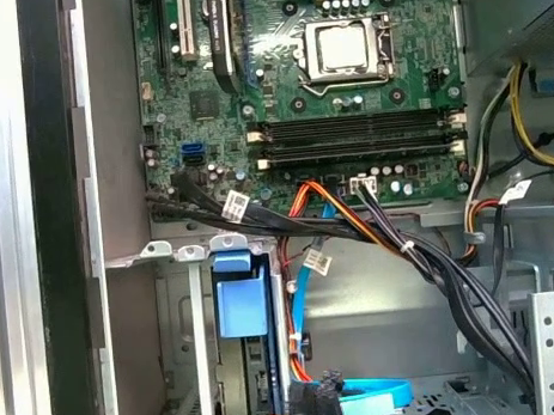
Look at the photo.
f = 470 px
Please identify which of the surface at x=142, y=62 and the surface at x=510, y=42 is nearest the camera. surface at x=510, y=42
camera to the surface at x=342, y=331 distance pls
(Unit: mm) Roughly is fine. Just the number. 373
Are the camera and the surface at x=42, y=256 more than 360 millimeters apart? Nope.
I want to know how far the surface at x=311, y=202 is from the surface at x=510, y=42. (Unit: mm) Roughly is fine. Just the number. 170
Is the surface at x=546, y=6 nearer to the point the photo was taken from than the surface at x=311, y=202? Yep.
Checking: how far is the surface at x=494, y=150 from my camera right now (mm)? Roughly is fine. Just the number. 364
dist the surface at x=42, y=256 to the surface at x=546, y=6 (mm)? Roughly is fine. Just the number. 282
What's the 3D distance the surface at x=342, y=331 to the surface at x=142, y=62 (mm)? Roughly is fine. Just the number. 261
